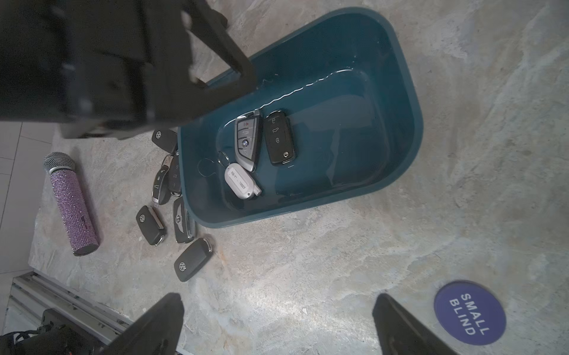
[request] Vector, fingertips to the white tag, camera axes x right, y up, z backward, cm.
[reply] (-5.0, 5.5, -17.5)
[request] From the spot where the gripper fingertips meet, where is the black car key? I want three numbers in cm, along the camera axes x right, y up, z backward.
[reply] (0.3, 10.6, -15.6)
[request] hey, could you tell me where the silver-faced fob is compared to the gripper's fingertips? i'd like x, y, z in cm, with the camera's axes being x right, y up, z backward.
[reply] (-4.2, 10.5, -17.8)
